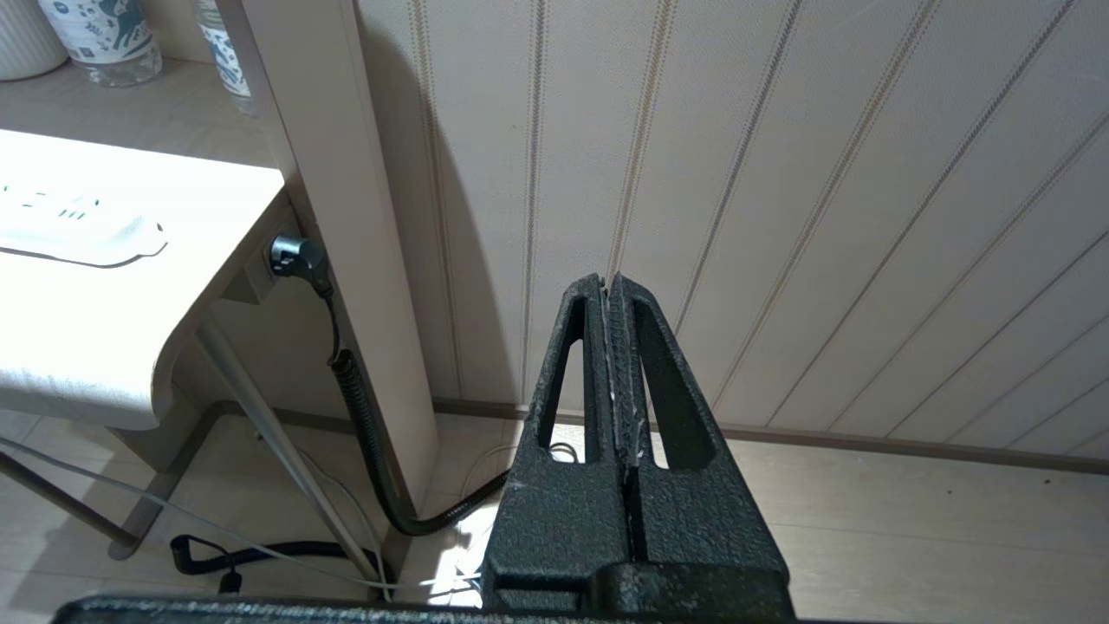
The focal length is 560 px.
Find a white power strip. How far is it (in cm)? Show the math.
Location: (59, 224)
Edge pixels: (74, 262), (86, 194)
Span in pixels = √((86 - 74)² + (262 - 194)²) = 69 px
Physical span ≈ 4.8 cm
Distance = focal length · physical span / span in pixels = 560 · 4.8 / 69 = 39.0 cm
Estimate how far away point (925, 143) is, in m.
0.57
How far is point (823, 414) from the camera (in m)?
1.00
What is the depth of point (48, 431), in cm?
111.9
